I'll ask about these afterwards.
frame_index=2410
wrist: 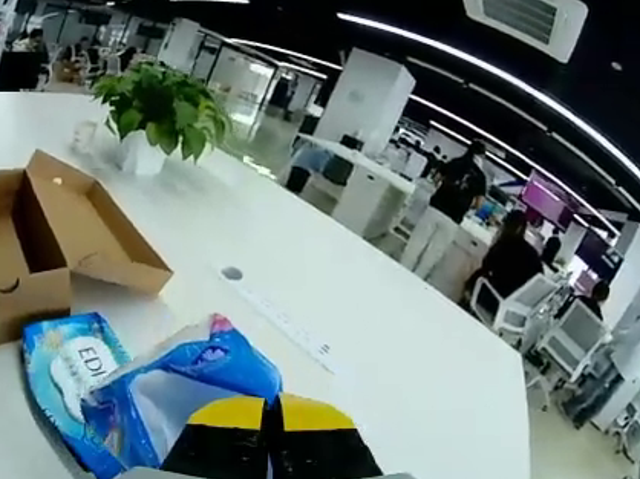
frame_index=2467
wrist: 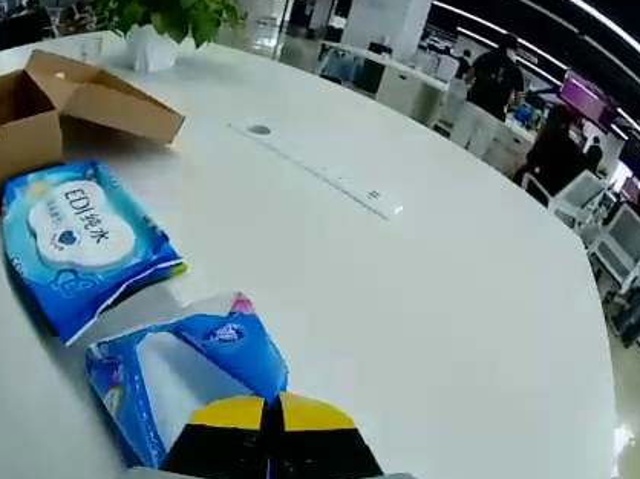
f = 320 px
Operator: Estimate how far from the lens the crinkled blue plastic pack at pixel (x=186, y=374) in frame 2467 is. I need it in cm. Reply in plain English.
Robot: I'd estimate 10.9 cm.
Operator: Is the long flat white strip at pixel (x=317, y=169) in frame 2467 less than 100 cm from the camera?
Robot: Yep
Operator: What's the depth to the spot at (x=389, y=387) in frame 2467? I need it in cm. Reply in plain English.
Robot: Depth: 21.2 cm.
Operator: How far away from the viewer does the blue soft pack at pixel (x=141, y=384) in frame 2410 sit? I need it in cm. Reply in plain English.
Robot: 10.0 cm, roughly.
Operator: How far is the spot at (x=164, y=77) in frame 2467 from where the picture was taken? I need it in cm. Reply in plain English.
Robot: 62.7 cm, roughly.
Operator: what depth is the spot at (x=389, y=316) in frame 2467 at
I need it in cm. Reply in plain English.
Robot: It's about 26.8 cm away.
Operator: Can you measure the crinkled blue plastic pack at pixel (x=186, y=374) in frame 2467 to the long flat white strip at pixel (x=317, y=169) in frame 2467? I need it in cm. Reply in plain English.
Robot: ~36.4 cm
